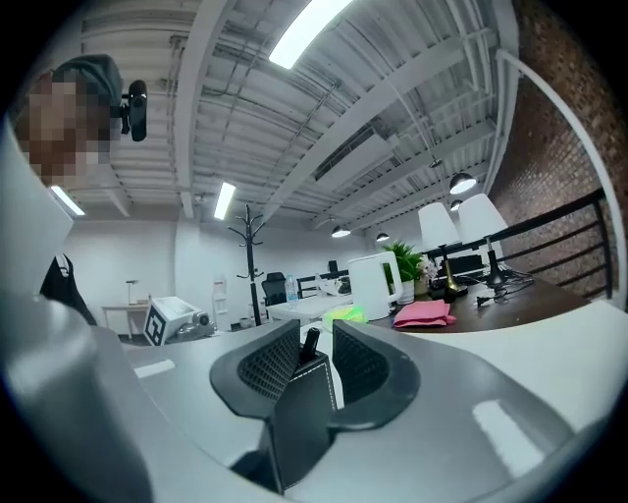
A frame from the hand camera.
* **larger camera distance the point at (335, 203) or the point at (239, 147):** point at (335, 203)
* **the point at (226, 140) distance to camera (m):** 1.71
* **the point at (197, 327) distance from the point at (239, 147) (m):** 2.62
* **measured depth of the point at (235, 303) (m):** 3.10
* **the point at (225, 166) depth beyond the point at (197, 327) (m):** 1.99
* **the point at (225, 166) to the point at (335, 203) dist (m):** 3.01
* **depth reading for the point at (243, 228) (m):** 3.66
